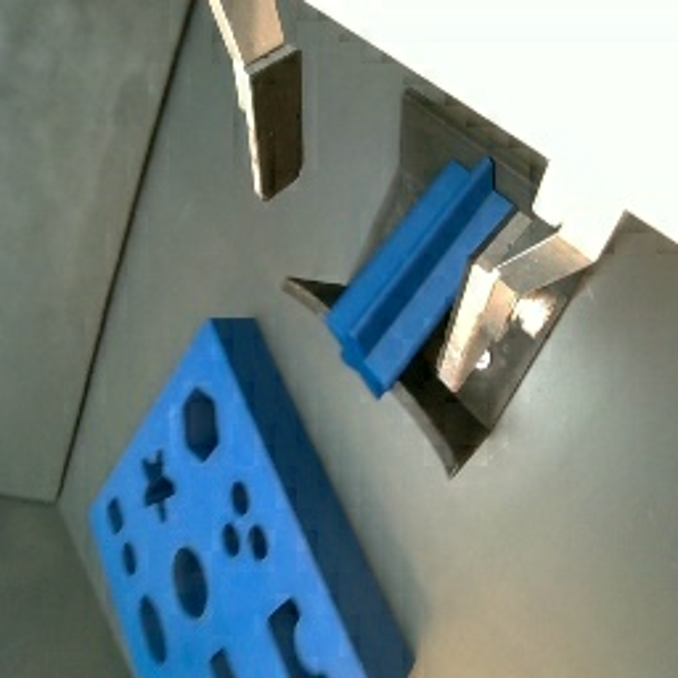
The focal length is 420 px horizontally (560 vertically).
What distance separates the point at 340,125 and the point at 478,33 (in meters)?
0.241

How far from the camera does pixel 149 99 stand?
15.45 inches

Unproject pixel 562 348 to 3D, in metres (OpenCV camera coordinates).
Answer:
(0.128, 0.003, 0.228)

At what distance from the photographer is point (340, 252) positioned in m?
0.302

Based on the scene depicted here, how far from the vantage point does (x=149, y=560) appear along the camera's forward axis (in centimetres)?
35.2

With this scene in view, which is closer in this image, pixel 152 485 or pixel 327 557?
pixel 327 557

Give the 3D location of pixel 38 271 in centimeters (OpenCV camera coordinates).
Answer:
(-30.6, -5.5, 43.0)

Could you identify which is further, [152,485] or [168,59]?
[168,59]

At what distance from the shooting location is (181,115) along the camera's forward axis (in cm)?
39.0

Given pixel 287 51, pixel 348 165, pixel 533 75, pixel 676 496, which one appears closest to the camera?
pixel 533 75

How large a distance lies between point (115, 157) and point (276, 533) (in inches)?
12.57

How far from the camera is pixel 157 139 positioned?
410 mm

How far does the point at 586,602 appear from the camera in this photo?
22.5 centimetres

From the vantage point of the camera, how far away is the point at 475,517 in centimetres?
25.6

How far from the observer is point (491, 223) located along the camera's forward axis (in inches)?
8.32

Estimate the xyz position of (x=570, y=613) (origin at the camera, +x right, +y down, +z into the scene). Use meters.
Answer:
(0.134, 0.114, 0.229)

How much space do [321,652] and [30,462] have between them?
1.446ft

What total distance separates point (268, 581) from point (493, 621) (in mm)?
145

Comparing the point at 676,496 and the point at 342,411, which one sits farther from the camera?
the point at 342,411

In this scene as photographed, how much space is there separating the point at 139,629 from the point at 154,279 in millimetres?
244

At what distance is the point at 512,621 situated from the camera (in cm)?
24.6

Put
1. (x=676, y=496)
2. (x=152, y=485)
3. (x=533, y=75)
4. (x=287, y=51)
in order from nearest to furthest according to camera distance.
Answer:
1. (x=533, y=75)
2. (x=287, y=51)
3. (x=676, y=496)
4. (x=152, y=485)

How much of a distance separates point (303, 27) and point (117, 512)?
1.184ft
